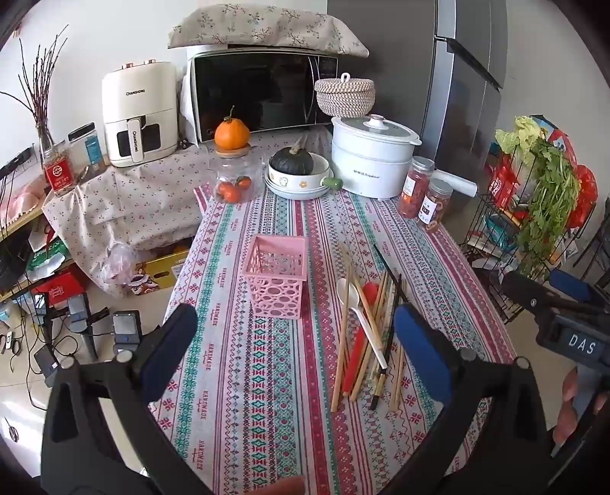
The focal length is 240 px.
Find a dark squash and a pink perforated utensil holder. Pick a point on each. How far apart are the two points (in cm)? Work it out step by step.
Dark squash: pixel (293, 160), depth ≈ 51.9 cm
Pink perforated utensil holder: pixel (276, 262), depth ≈ 34.5 cm
Difference in the image plane ≈ 21.6 cm
Depth difference = 51.9 - 34.5 = 17.4 cm
Total distance = √(difference in the image plane² + depth difference²) = √(21.6² + 17.4²) = 27.7 cm
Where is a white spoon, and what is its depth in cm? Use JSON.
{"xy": [354, 299], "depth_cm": 34.9}
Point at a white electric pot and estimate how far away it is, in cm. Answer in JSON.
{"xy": [373, 148], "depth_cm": 48.1}
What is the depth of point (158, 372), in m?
0.064
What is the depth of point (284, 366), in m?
0.274
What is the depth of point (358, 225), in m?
0.503
